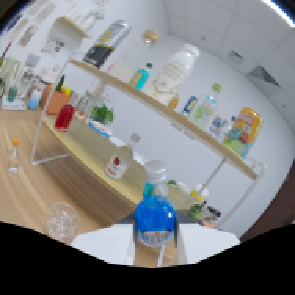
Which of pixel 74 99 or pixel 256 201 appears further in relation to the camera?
pixel 256 201

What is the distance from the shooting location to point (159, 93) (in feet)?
0.747

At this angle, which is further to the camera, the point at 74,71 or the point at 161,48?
the point at 161,48

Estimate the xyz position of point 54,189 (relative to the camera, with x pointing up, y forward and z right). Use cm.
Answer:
(-11.8, 30.8, -26.5)

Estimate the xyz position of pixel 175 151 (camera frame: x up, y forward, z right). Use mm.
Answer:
(-61, 2046, 414)

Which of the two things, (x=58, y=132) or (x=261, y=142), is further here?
(x=261, y=142)

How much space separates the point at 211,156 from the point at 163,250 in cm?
186.2

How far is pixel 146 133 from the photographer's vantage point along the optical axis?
2.107 metres

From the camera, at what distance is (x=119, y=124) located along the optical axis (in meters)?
2.181

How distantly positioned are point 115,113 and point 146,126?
576mm

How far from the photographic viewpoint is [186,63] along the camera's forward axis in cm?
21.5

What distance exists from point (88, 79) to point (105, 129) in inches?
35.74

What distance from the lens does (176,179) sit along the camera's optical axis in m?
2.091

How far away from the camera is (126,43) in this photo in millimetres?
1279

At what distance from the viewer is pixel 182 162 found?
6.692ft

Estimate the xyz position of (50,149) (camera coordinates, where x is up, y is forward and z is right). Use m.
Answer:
(-0.011, 0.438, -0.378)

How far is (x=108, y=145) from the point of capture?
0.413 m

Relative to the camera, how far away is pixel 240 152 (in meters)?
0.196

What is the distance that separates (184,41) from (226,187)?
263.1cm

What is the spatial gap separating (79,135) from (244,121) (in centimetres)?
38.5

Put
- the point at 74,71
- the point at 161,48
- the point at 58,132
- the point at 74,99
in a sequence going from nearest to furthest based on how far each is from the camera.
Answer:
the point at 58,132
the point at 74,99
the point at 74,71
the point at 161,48

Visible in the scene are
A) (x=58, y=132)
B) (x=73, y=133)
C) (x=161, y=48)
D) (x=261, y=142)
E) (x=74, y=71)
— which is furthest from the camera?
(x=161, y=48)

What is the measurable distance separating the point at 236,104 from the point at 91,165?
2248 mm
